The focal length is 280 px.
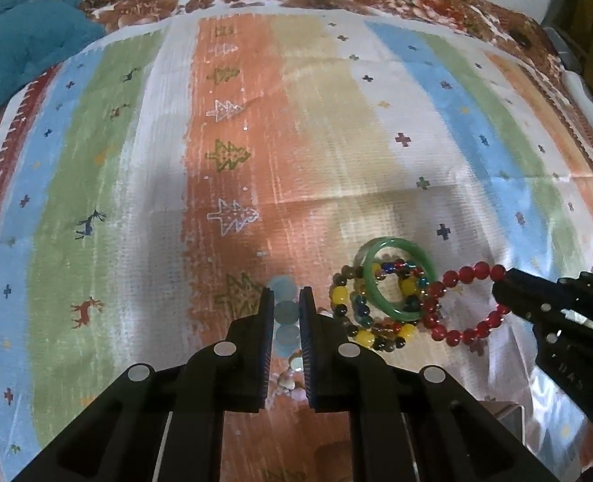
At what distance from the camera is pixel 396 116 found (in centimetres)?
29.6

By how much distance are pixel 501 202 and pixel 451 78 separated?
0.25 m

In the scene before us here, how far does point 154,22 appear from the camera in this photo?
0.36 m

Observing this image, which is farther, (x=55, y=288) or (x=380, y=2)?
(x=380, y=2)

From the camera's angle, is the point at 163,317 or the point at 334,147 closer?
the point at 163,317

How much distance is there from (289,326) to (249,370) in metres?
0.05

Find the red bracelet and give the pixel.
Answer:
[462,303]

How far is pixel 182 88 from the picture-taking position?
28.3 cm

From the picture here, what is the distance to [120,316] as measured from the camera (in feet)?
0.60

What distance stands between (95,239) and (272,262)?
6.43 inches

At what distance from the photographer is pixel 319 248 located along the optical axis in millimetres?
225

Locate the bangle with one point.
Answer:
(399, 280)

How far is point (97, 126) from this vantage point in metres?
0.26

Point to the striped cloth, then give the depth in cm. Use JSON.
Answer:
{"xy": [236, 89], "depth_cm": 28.8}

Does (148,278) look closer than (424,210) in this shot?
Yes

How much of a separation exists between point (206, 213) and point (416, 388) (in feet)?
0.67

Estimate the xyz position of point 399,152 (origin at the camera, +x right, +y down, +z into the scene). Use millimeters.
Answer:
(112, -94, 274)

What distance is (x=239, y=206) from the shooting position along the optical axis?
231mm

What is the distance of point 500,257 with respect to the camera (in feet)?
0.77

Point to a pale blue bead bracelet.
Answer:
[283, 312]

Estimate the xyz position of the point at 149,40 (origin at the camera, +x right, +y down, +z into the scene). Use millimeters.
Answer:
(-246, -337, 330)
